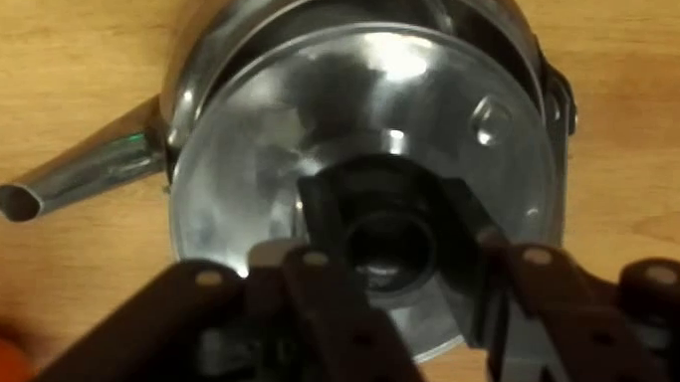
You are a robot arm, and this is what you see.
Query: Compare the depth of the lid near (358, 100) and point (156, 83); which is closer to the camera?
Result: lid near (358, 100)
Query: Compare the depth of point (576, 9) and point (433, 32); which is closer to the camera?
Result: point (433, 32)
Query: Compare the depth of point (10, 232) and point (177, 142); which is closer to the camera?
Result: point (177, 142)
Query: is point (508, 76) further away than 7cm from cam
True or false?
Result: True
Query: Estimate the real-world distance between the lid near (358, 100) and point (156, 83). In cm, please. Just the number.
Result: 11.7
Query: If I'm looking through this camera, how far away is point (206, 179)? In cm, please. Just the number.
Result: 16.6
